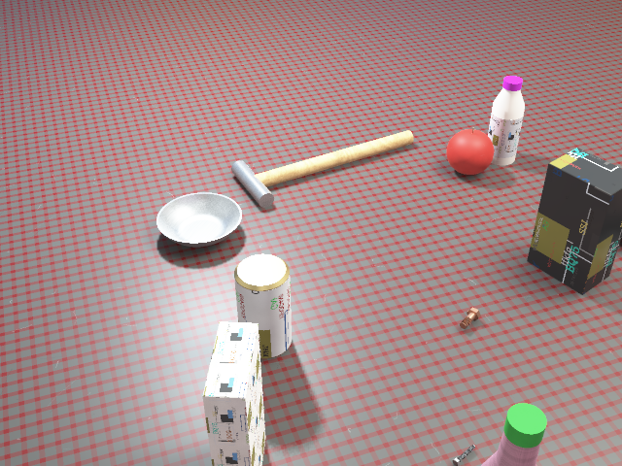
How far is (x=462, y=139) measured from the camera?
123.6 cm

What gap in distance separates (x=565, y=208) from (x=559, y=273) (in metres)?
0.105

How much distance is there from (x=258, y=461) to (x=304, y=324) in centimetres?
24.6

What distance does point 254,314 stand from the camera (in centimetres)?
89.4

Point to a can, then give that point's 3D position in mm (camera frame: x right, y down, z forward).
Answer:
(265, 301), at (-53, 80, 881)

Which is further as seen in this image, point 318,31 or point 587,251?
point 318,31

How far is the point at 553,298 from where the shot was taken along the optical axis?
1030 millimetres

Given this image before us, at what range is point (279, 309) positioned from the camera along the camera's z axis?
35.33 inches

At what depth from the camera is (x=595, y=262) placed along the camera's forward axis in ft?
3.298

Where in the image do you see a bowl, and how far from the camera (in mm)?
(199,218), 1172 mm

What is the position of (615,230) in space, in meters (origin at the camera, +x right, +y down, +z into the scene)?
(0.403, -0.003, 0.997)

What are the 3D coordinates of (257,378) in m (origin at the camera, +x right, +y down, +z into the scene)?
(-0.053, 0.144, 0.746)

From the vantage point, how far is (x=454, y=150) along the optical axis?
4.067ft

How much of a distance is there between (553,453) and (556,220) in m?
0.327

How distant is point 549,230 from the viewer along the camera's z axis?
103.4cm

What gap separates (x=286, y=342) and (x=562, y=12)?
1.300 metres

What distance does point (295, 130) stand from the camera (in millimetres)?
1394

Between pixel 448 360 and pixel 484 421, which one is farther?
pixel 448 360

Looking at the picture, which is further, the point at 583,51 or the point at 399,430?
the point at 583,51
